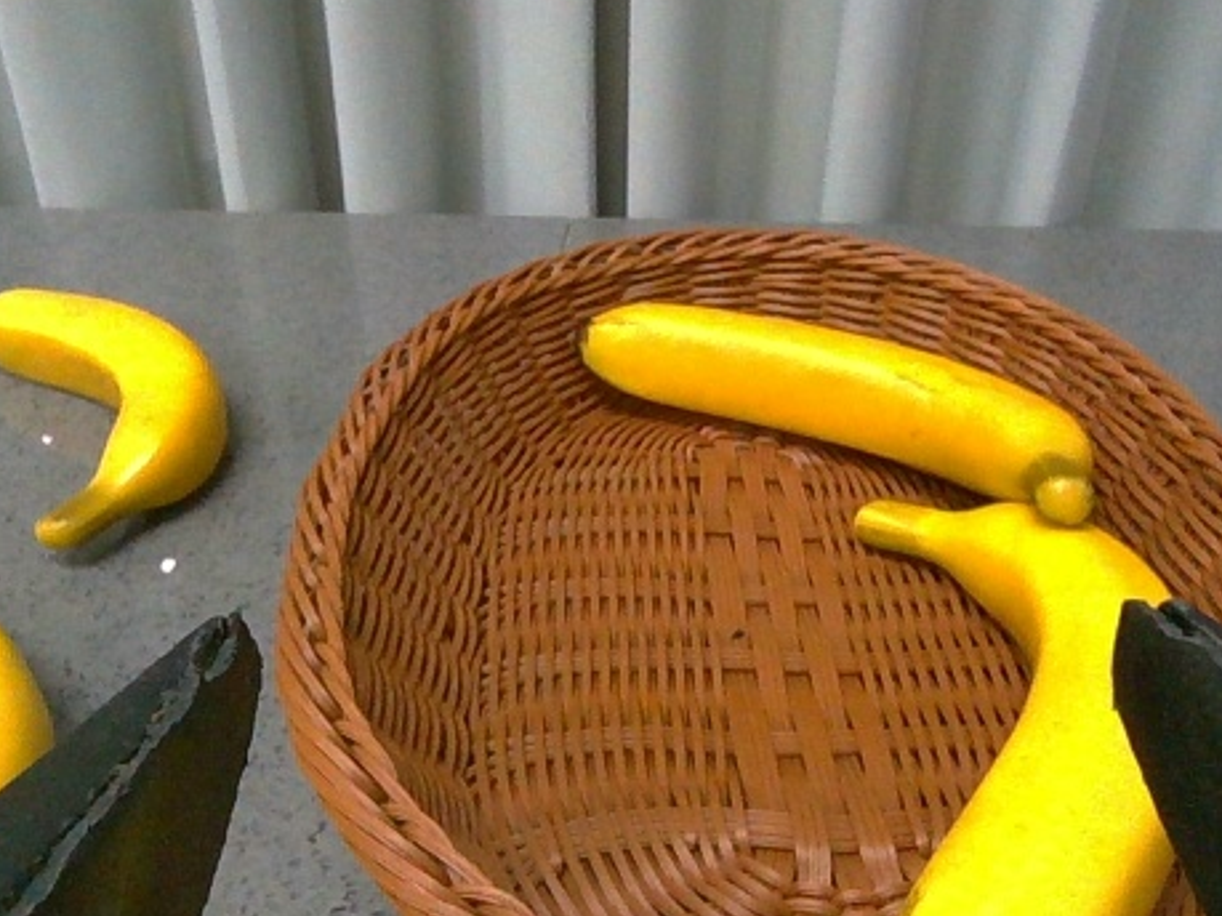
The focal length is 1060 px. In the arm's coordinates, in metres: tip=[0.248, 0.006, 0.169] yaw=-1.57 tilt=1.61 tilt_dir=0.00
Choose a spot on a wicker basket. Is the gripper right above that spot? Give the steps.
Wicker basket: pixel (648, 741)
Where the gripper would land: below the image
Gap right in the image ≈ 0.009 m
Gap up in the image ≈ 0.123 m
Image right, in the arm's axes = (cos(yaw), sin(yaw)) = (cos(-1.57), sin(-1.57)) = (0.001, -1.000)
Image up, in the arm's axes = (-sin(yaw), cos(yaw)) = (1.000, 0.001)
Move = gap right · image right + gap up · image up = 0.009 · (0.001, -1.000) + 0.123 · (1.000, 0.001) = (0.123, -0.009) m
Goal = tip + move = (0.248, 0.006) + (0.123, -0.009) = (0.371, -0.003) m
Distance to move = √(0.123² + (-0.009)²) = 0.123 m
Lined up (within 0.02 m)? 0.123 ≥ 0.02, so no
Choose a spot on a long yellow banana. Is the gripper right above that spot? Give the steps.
Long yellow banana: pixel (1031, 904)
Where the gripper would land: below the image
Gap right in the image ≈ 0.073 m
Gap up in the image ≈ 0.048 m
Image right, in the arm's axes = (cos(yaw), sin(yaw)) = (cos(-1.57), sin(-1.57)) = (0.001, -1.000)
Image up, in the arm's axes = (-sin(yaw), cos(yaw)) = (1.000, 0.001)
Move = gap right · image right + gap up · image up = 0.073 · (0.001, -1.000) + 0.048 · (1.000, 0.001) = (0.048, -0.073) m
Goal = tip + move = (0.248, 0.006) + (0.048, -0.073) = (0.296, -0.067) m
Distance to move = √(0.048² + (-0.073)²) = 0.087 m
Lined up (within 0.02 m)? 0.087 ≥ 0.02, so no
